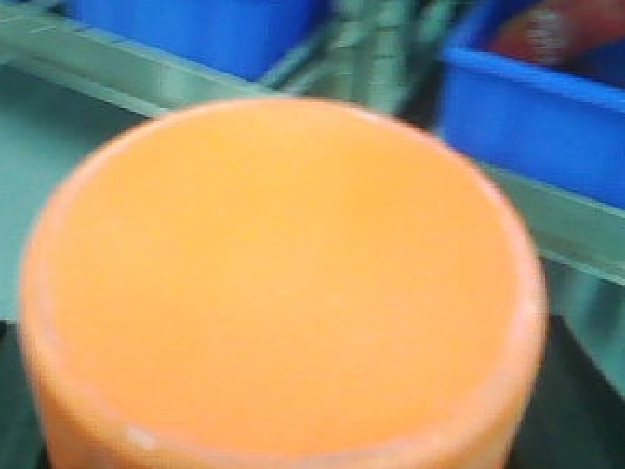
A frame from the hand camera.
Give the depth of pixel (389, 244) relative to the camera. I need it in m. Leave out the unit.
0.10
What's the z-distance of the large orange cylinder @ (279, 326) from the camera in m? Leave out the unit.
0.09
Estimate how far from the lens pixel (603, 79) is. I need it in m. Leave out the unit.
1.49
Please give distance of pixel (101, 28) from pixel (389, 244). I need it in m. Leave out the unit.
1.35
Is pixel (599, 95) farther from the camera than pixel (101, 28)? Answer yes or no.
No.
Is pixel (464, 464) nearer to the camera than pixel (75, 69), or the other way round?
pixel (464, 464)
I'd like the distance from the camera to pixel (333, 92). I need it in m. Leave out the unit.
1.36
